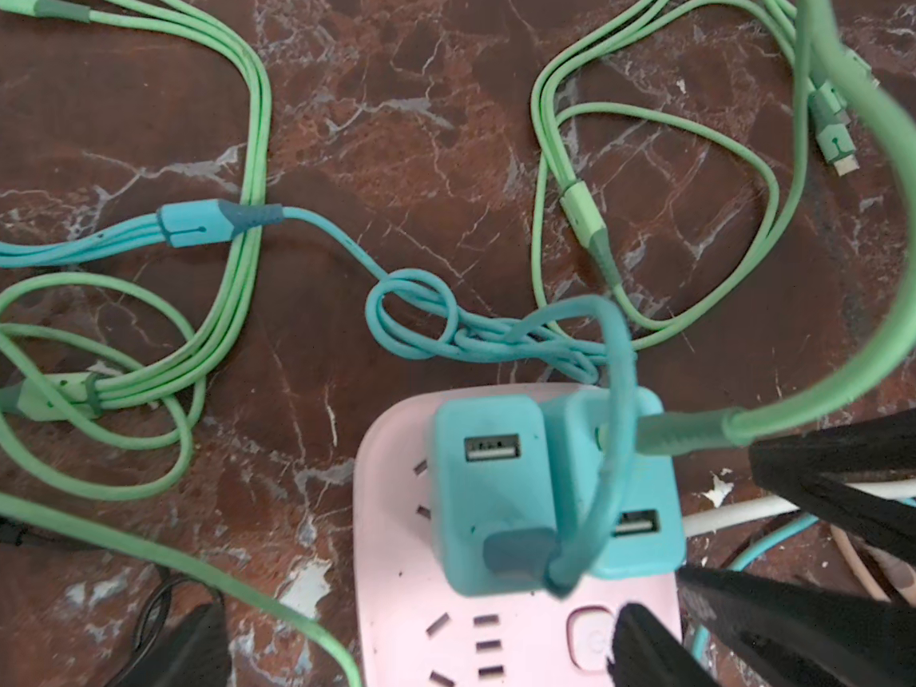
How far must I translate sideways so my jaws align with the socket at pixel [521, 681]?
Best guess: 0.030 m to the right.
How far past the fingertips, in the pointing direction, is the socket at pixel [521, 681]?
Estimated 0.034 m.
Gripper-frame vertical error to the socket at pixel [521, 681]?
Nudge it 0.066 m down.
